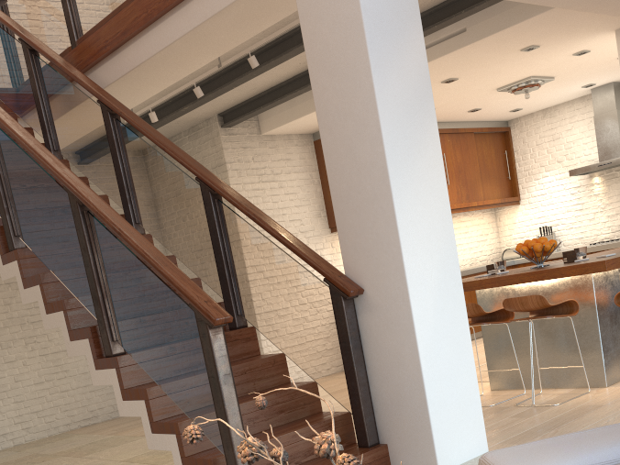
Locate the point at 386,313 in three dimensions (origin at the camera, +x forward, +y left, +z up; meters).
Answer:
(4.29, -0.41, -0.43)

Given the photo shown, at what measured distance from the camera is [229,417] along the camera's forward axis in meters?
3.78

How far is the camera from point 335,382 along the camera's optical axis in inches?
179

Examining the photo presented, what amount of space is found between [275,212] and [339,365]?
489 centimetres

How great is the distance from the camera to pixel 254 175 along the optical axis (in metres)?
9.17

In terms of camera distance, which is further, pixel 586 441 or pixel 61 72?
pixel 61 72

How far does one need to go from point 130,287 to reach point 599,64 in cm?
654

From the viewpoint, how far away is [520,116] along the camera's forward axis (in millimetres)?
11543

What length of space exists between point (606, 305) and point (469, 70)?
3.19m

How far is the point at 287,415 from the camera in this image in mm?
4570

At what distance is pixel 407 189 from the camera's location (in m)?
4.27

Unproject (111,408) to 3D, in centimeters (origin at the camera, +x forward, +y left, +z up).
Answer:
(917, 232, -202)

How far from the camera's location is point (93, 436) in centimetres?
803

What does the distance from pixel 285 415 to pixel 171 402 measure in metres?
0.66

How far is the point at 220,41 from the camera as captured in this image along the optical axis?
236 inches

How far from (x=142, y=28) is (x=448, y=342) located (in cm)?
325

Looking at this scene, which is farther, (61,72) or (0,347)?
(0,347)

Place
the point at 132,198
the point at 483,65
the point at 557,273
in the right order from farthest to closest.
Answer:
the point at 483,65 > the point at 132,198 > the point at 557,273

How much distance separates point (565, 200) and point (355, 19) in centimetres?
763

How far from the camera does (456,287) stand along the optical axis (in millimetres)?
4414

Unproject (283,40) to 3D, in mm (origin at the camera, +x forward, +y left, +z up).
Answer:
(6798, 203, 1465)

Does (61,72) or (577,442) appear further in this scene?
(61,72)

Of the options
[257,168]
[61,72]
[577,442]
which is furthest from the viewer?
[257,168]
